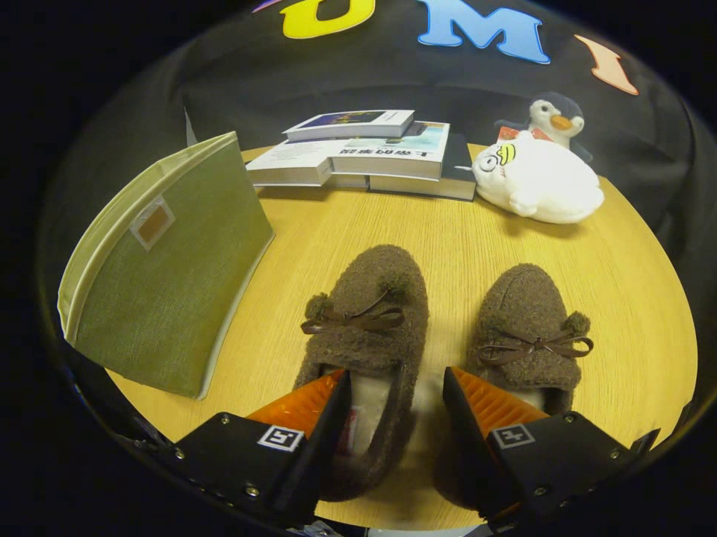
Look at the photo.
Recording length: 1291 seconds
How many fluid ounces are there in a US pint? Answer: 16 fluid ounces
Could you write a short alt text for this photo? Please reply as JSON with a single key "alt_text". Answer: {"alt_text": "A gripper reaches toward a pair of slippers on a wooden table, with a fabric bin, books and plush toys nearby."}
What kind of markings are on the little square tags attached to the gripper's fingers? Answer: Black-and-white square marker patterns
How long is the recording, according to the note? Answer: 1291 seconds
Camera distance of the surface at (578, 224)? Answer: Depth: 10.2 in.
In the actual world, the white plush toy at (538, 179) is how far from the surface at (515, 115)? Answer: It's about 17.6 in.
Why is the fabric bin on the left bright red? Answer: It isn't red; it's green.
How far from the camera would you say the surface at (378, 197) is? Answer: It's 13.9 in away.
